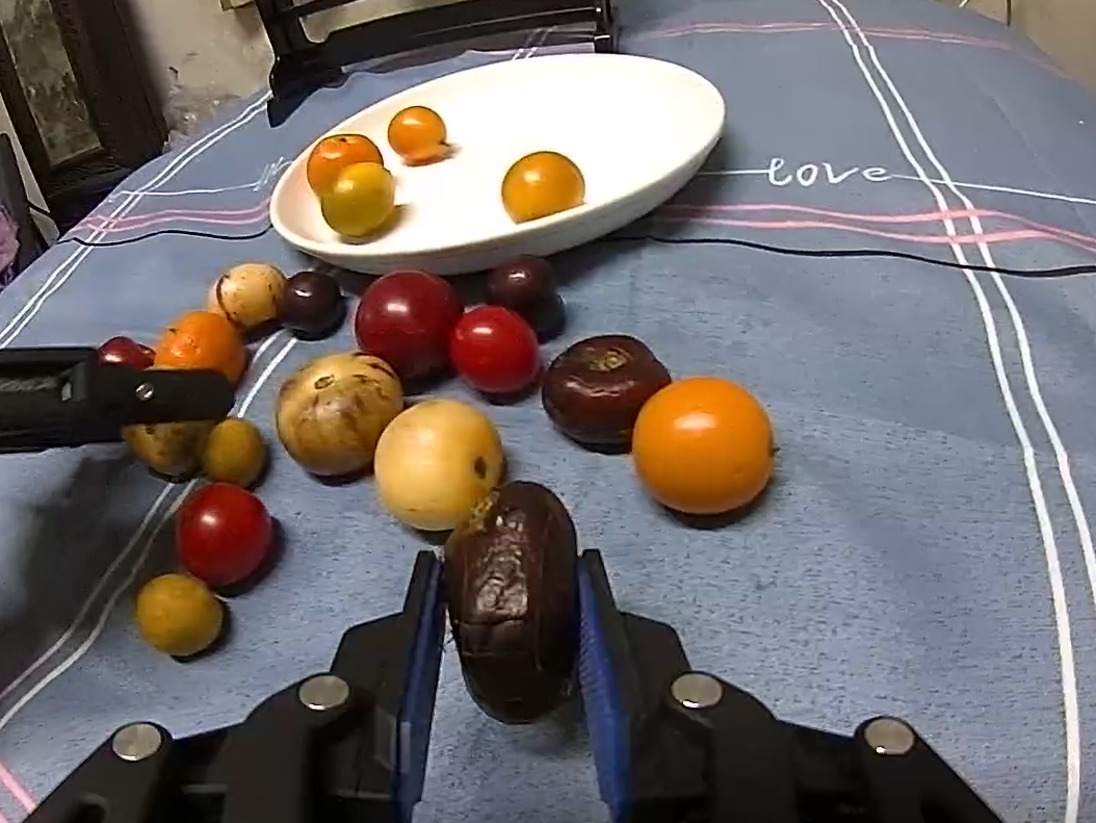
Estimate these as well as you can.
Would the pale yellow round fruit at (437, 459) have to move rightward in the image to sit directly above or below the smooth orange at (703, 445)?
yes

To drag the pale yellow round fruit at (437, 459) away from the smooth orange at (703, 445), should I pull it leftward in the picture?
yes

